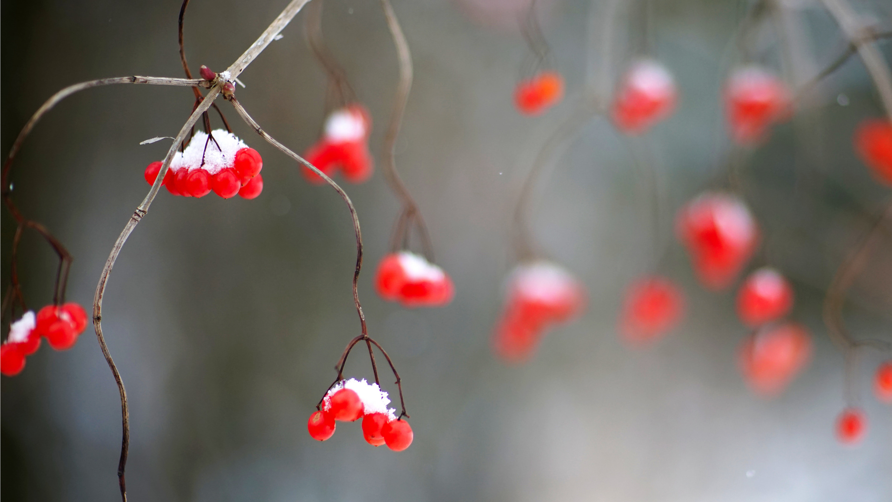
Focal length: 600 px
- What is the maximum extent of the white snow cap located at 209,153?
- Somewhere around 2.6 cm.
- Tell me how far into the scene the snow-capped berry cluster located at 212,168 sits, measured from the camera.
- It's 19.9 cm away.
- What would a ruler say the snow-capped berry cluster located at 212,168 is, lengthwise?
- 3.9 cm or so.
